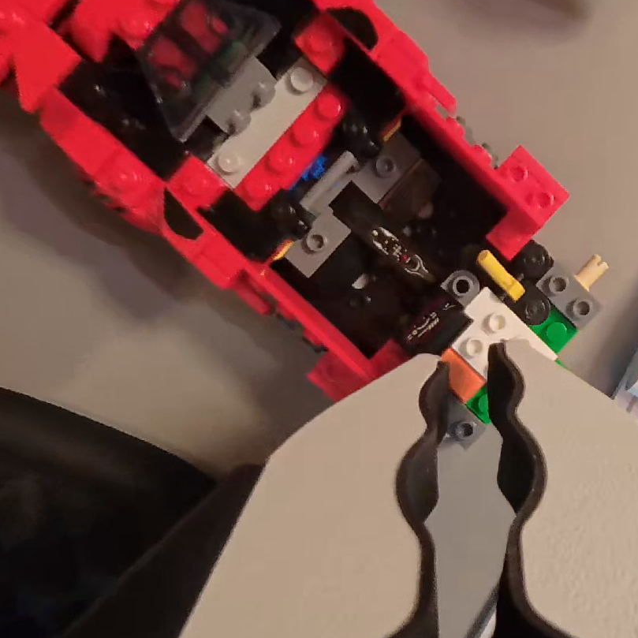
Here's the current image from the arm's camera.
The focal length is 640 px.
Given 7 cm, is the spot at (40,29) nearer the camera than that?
no
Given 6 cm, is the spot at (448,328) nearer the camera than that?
no
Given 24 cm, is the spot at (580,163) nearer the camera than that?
yes
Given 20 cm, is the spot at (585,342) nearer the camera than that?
yes
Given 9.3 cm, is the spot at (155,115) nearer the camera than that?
no
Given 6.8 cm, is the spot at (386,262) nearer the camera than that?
no
